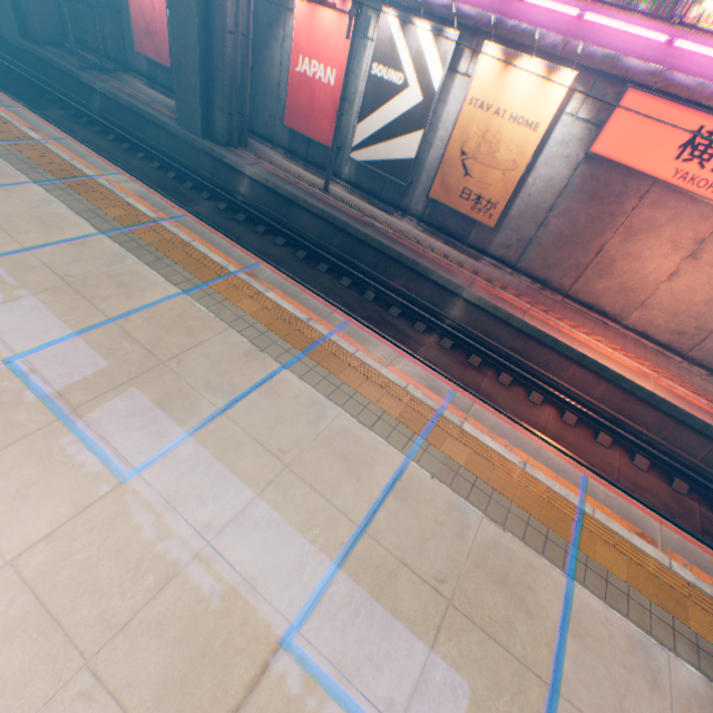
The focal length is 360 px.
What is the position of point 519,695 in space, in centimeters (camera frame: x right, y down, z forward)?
(200, 416, 437)

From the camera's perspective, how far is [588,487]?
23.1 ft

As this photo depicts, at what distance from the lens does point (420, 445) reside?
671 centimetres

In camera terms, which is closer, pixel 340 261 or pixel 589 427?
pixel 589 427

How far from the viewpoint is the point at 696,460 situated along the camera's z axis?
1002 cm

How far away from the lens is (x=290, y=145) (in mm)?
15953

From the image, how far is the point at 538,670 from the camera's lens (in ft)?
15.1

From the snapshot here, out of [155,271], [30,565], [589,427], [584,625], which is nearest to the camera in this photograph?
[30,565]

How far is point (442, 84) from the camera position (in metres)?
11.7

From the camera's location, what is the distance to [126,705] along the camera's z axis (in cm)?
353

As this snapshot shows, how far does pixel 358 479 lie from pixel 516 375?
23.0 feet

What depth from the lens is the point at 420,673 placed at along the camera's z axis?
169 inches

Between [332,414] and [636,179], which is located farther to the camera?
[636,179]

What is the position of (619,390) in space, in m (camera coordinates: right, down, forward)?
(7.79, 1.01, 10.55)

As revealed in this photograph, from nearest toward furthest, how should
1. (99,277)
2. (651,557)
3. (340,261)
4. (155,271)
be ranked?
(651,557)
(99,277)
(155,271)
(340,261)

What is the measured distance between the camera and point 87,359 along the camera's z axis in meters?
6.18

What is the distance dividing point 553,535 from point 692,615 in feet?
7.58

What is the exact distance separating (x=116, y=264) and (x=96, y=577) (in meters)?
6.58

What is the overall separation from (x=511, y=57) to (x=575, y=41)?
155 centimetres

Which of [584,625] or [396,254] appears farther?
[396,254]

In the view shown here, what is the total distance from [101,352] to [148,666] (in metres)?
4.84

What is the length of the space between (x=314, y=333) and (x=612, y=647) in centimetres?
722

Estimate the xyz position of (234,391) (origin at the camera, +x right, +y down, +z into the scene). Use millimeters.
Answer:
(-2216, 638, 6477)
